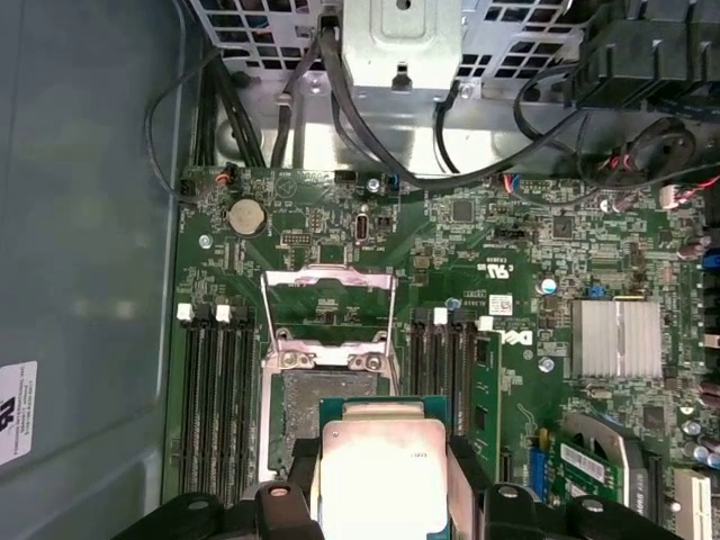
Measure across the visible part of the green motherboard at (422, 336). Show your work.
True span ≈ 29.9 cm
Edges: (172, 336), (701, 336)
Span in pixels = 701 − 172 = 529 px
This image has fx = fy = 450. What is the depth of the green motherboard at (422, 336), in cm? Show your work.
Distance from the camera = focal length × true span / span in pixels = 450 × 29.9 / 529 = 25.4 cm
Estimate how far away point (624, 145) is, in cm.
24.5
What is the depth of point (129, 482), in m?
0.216
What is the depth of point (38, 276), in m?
0.147
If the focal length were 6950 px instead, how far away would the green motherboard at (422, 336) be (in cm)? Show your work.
Distance from the camera = focal length × true span / span in pixels = 6950 × 29.9 / 529 = 392.8 cm
